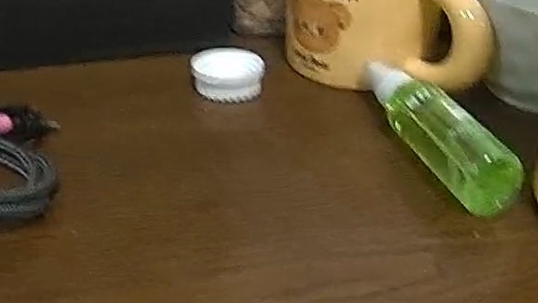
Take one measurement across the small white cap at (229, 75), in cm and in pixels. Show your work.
Actual span ≈ 4.0 cm
Endpoints: (193, 75), (262, 75)
Span in the image = 262 - 193 = 69 px
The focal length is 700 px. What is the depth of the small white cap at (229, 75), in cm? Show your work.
Depth = focal length * actual span / span in the image = 700 * 4.0 / 69 = 40.6 cm
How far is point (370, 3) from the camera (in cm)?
37.3
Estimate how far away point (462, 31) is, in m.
0.352
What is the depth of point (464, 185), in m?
0.289
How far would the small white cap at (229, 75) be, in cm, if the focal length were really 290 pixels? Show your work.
Depth = focal length * actual span / span in the image = 290 * 4.0 / 69 = 16.8 cm
